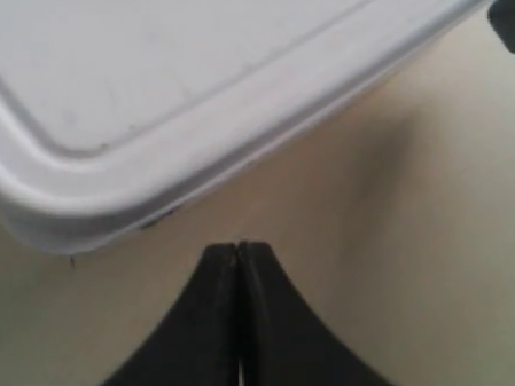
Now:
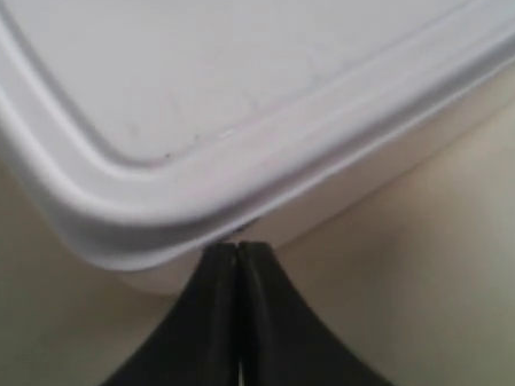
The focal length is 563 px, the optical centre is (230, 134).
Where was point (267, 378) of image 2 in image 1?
on the gripper
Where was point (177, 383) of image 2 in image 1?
on the gripper
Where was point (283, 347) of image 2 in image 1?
on the gripper
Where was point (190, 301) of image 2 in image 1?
on the gripper
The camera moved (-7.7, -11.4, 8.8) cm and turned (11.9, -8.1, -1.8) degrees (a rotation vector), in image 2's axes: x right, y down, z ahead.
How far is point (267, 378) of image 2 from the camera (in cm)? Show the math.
Same point in image 1: it moves with the camera, so can't triangulate
Depth by eye ≈ 7.0 cm
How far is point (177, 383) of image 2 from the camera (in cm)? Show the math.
Same point in image 1: it moves with the camera, so can't triangulate
Depth by eye ≈ 6.8 cm
